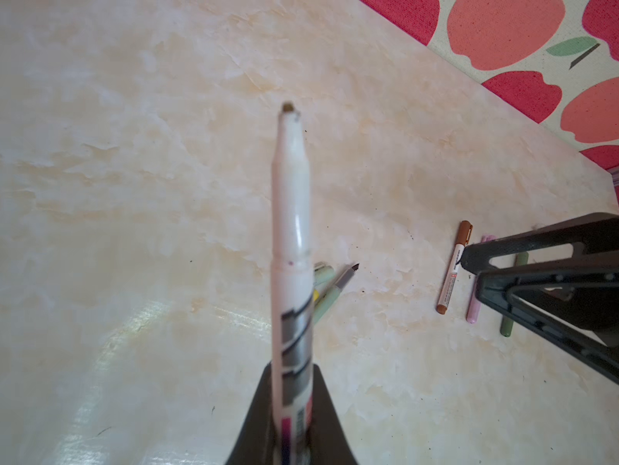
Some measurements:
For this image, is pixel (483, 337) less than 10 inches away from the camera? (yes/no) no
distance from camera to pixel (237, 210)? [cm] It's 26.3 centimetres away.
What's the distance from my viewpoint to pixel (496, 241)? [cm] The depth is 17.8 centimetres.
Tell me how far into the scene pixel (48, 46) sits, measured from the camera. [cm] Its depth is about 22.0 centimetres.
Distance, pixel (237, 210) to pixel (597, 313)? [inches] I'd say 10.7 inches.
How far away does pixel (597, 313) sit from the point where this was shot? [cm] The depth is 17.1 centimetres.
